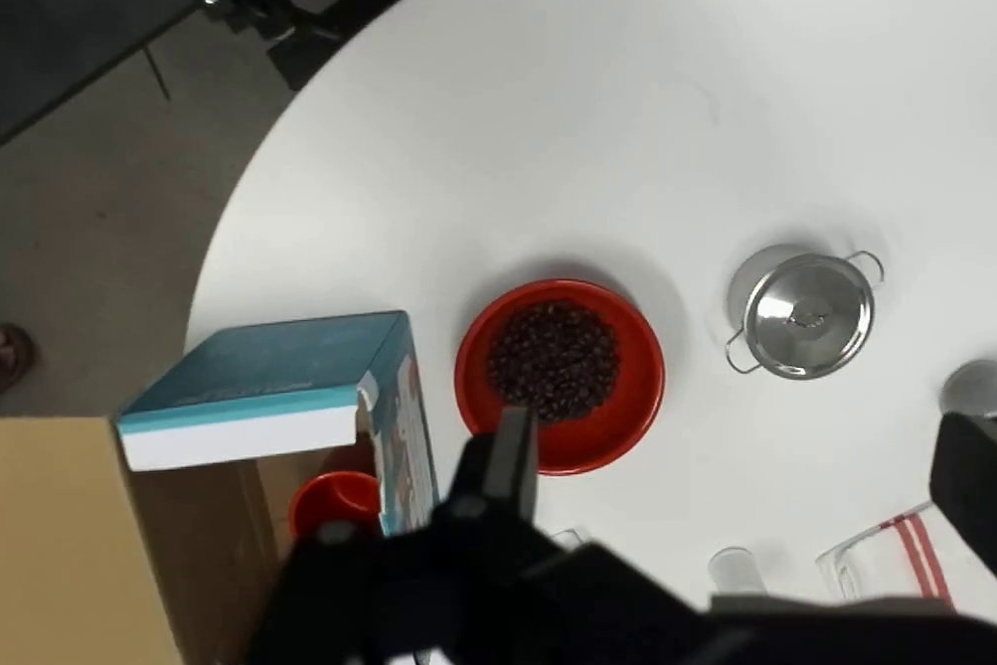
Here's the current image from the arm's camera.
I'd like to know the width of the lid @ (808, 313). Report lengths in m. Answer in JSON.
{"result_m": 0.096}
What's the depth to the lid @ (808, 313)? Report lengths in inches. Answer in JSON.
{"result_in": 21.7}
